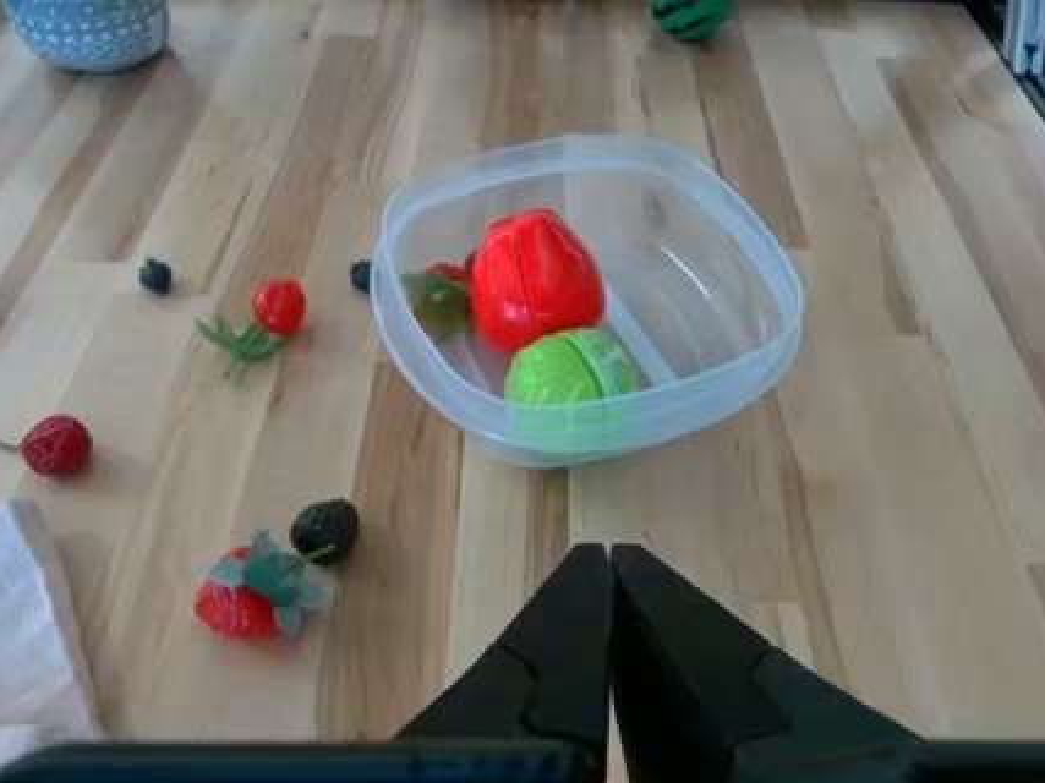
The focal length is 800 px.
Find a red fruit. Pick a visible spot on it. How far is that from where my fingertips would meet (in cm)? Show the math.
Where the fingertips would meet: at (623, 586), depth ≈ 11.0 cm
Red fruit: at (532, 277), depth ≈ 32.8 cm
Forward = object depth - fingertip depth = 32.8 - 11.0 = 21.8 cm
Right of the fingertips ≈ -1.7 cm
Down from the fingertips ≈ -8.9 cm
Total distance = √(forward² + right² + down²) = √(21.8² + (-1.7)² + (-8.9)²) = 23.6 cm
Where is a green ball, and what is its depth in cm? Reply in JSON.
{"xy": [568, 370], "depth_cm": 30.2}
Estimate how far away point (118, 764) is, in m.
0.034
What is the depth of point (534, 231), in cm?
33.9
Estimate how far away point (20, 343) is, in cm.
36.5
